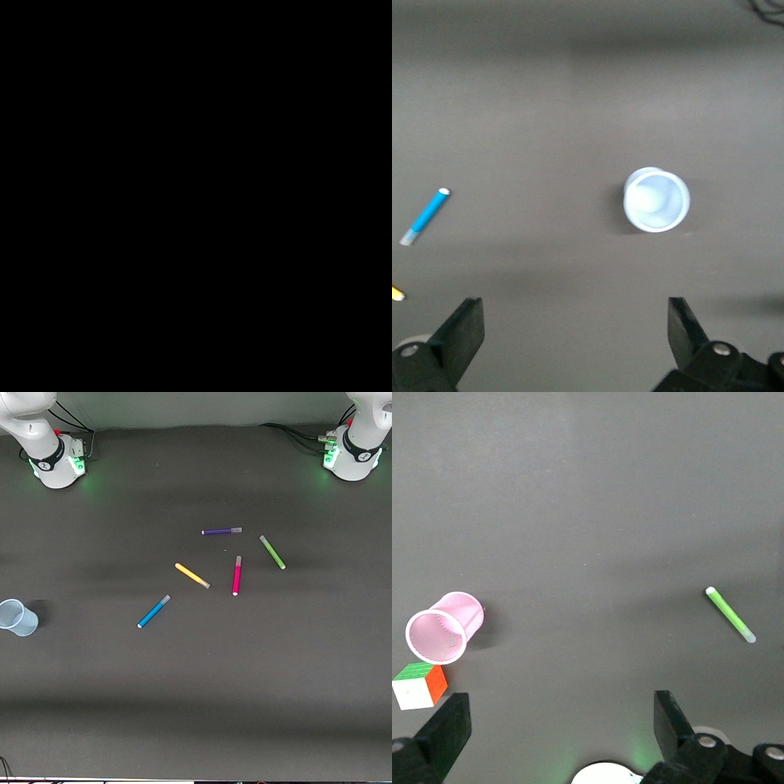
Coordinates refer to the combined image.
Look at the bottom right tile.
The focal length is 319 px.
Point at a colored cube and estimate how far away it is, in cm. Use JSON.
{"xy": [421, 685], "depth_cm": 54.1}
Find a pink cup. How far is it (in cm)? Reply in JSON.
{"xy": [444, 631], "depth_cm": 53.5}
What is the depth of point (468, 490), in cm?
49.4
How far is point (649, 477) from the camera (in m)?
0.481
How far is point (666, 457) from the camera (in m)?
0.472
